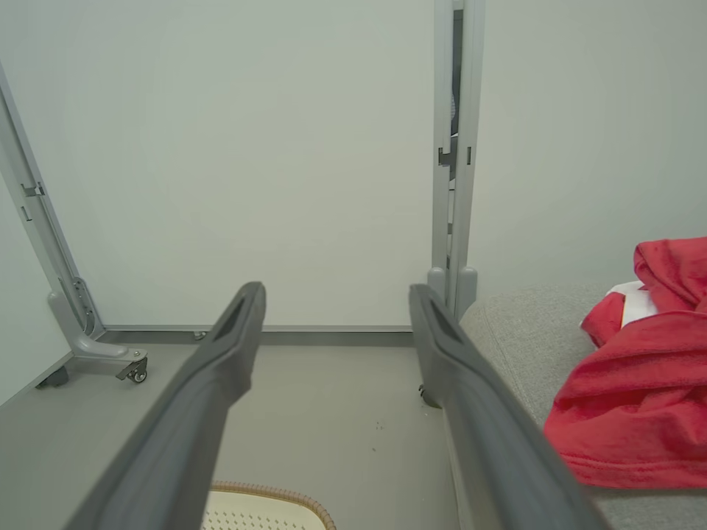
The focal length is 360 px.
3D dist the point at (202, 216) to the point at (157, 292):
0.27 m
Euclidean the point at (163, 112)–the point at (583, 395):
0.87 m
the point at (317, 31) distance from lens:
0.67 m
